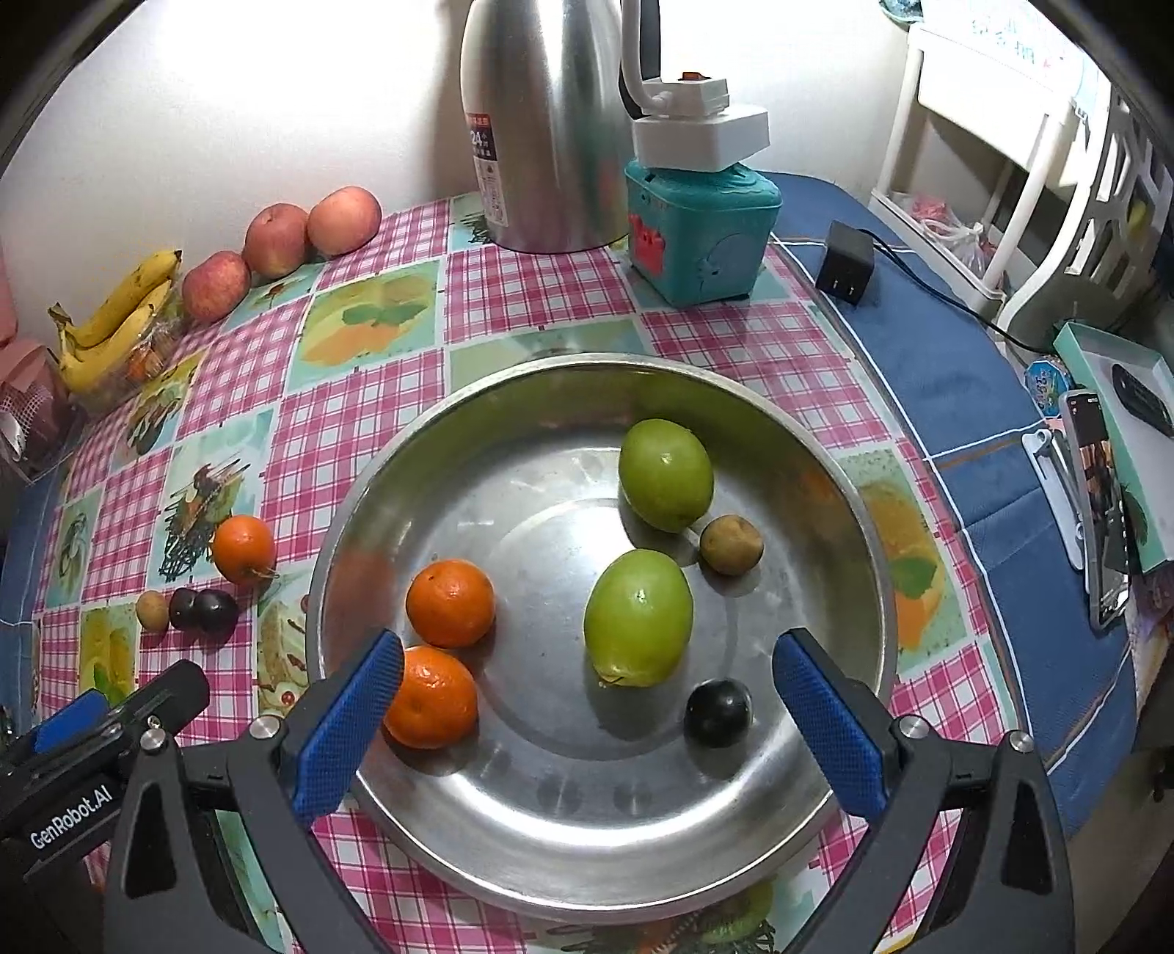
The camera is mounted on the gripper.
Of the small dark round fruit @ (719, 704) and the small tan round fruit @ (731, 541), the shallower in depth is the small dark round fruit.
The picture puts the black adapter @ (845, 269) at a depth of 0.254 m.
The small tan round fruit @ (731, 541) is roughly 0.026 m across.
